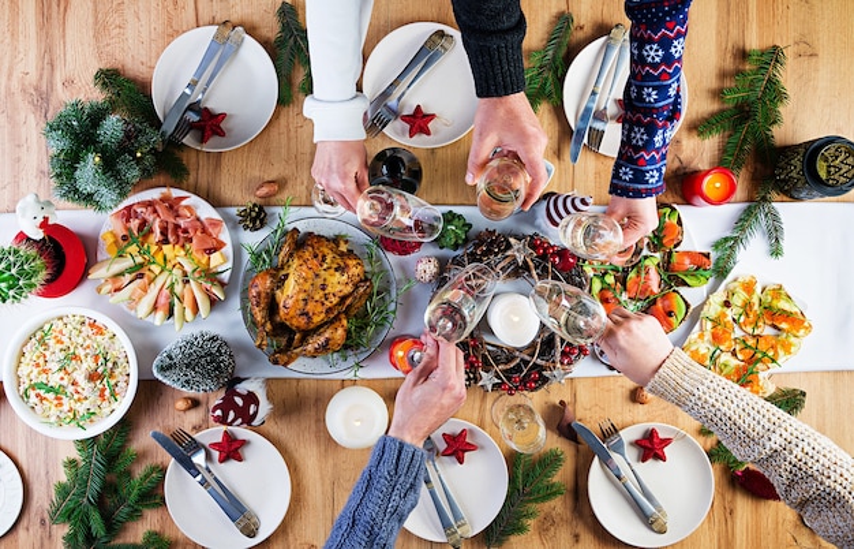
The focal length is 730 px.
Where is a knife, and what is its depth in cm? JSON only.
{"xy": [595, 92], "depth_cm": 112.2}
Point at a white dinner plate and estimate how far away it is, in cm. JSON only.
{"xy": [224, 93], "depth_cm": 113.7}
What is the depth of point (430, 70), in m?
1.13
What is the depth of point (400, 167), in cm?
109.7
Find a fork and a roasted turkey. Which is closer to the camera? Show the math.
Fork: pixel (603, 111), depth ≈ 113.3 cm
Roasted turkey: pixel (307, 297), depth ≈ 100.6 cm
Depths: 100.6 < 113.3
Closer to the camera: roasted turkey
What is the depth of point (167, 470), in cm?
114.3
